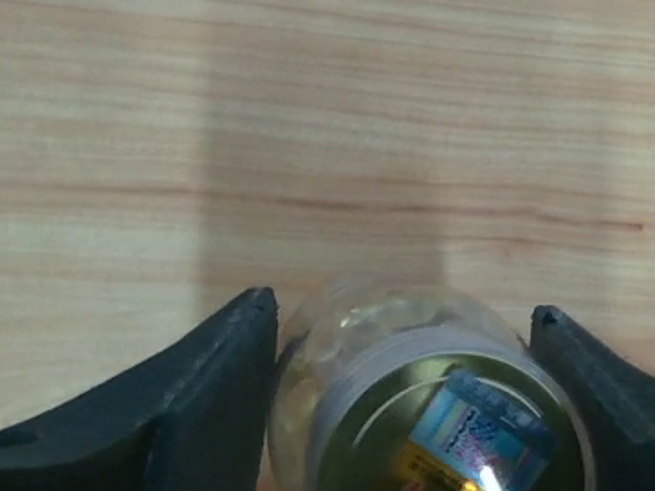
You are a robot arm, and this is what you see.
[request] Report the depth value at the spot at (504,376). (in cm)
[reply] Approx. 9.1 cm
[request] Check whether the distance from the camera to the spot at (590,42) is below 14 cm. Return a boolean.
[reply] False
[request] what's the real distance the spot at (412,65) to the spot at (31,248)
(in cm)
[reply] Approx. 10.8 cm
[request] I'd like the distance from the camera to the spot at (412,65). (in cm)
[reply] Approx. 18.9 cm
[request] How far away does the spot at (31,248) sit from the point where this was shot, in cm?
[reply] Approx. 18.5 cm
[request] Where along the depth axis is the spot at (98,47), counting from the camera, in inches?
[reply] Approx. 7.3 in
